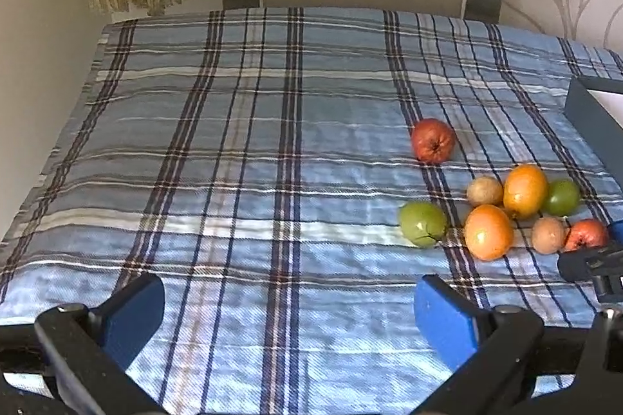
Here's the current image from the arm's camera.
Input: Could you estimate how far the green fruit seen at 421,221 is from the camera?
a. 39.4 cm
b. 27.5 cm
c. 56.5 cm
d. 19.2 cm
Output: b.
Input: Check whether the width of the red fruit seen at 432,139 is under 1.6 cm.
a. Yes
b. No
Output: b.
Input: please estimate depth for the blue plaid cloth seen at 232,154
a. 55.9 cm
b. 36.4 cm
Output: b.
